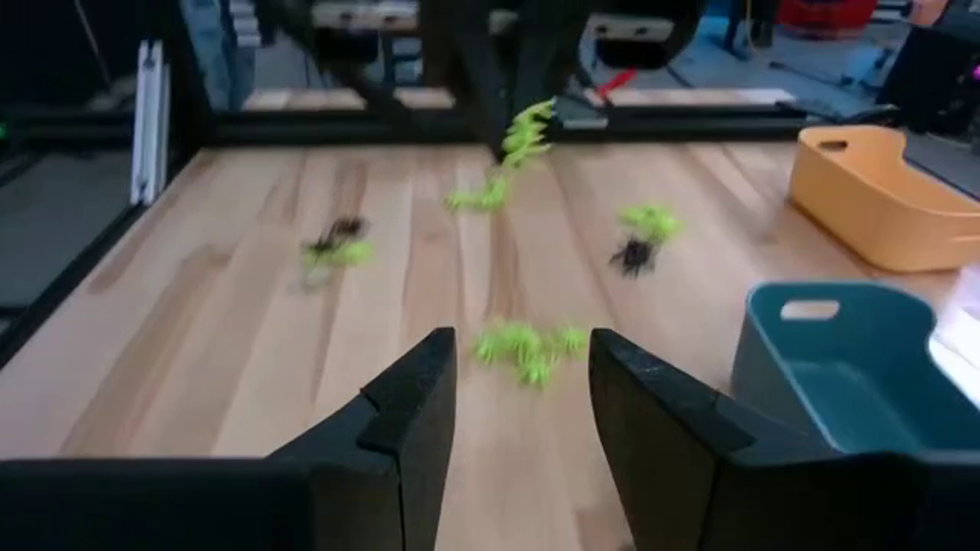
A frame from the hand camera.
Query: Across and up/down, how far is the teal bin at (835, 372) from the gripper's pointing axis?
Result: The sideways and vertical offset from the gripper's axis to the teal bin at (835, 372) is 196 millimeters to the right and 103 millimeters down.
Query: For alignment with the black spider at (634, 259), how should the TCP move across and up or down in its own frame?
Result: It's 103 millimeters to the right and 71 millimeters down in the gripper's frame.
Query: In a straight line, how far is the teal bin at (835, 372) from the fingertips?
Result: 271 millimeters, roughly.
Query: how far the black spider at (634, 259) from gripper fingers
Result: About 297 millimeters straight-line.
